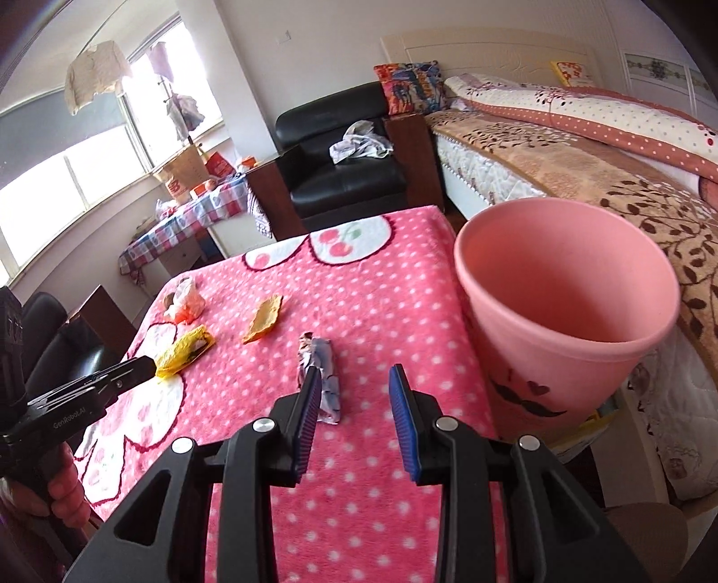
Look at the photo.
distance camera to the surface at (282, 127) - 1488 millimeters
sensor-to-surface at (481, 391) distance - 167 millimeters
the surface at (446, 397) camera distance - 159 millimeters
